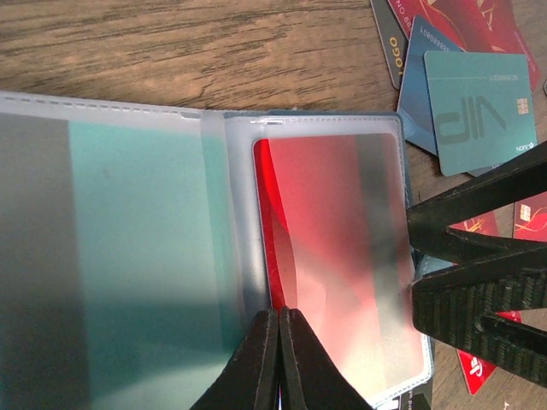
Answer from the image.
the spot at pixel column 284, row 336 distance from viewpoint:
3.0 inches
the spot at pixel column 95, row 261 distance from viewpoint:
2.9 inches
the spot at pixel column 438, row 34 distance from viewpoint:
5.8 inches
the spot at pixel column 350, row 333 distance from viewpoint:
4.1 inches
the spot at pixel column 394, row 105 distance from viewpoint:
5.2 inches
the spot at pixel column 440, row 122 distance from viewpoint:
5.7 inches
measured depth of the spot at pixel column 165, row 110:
3.3 inches
